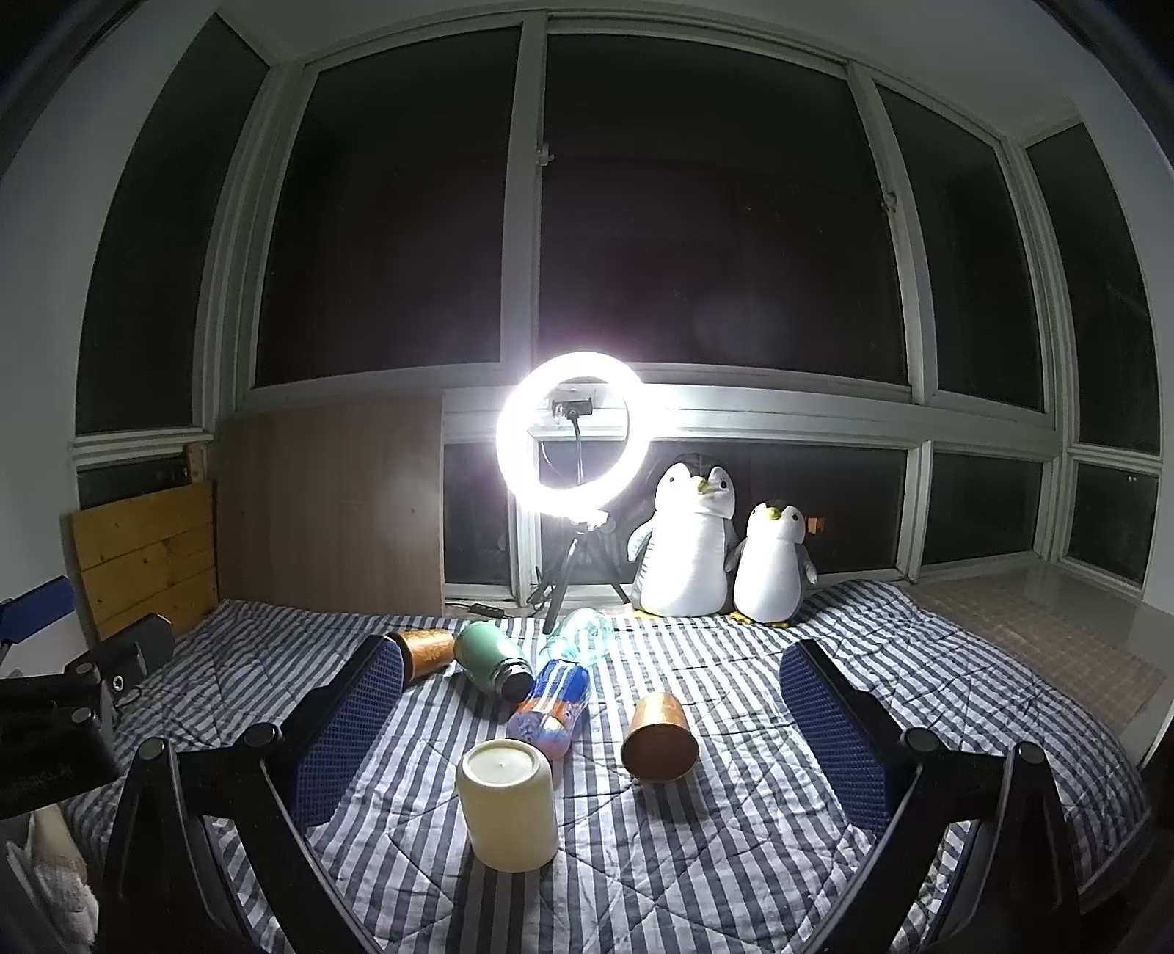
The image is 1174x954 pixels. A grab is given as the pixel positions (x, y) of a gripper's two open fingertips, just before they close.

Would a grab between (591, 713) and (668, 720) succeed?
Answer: No

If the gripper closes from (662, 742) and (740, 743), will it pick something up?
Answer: No

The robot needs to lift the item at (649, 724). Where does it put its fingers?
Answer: [[621, 724], [694, 727]]

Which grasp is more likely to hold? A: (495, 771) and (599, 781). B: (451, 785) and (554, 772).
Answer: B

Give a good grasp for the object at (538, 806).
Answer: [[449, 799], [564, 787]]

